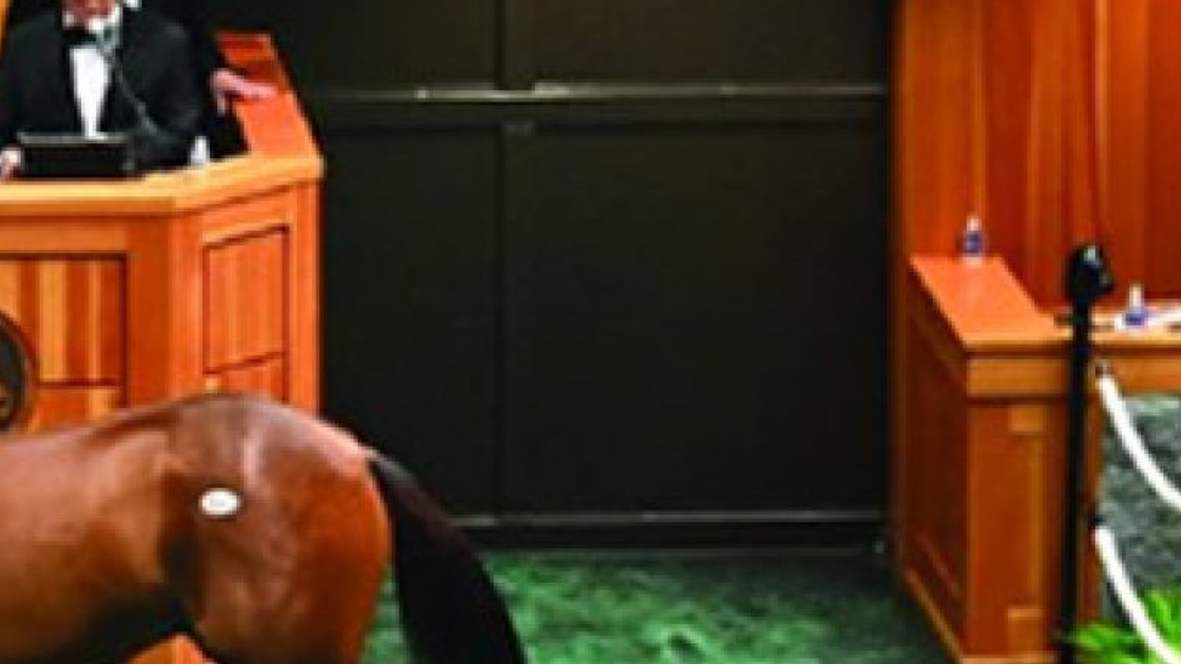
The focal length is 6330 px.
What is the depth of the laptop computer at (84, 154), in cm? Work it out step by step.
Opposite edges: (19, 157), (134, 157)
Physical span ≈ 26.5 cm
Apparent span = 134 - 19 = 115 px
Depth = focal length · physical span / apparent span = 6330 · 26.5 / 115 = 1458.7 cm
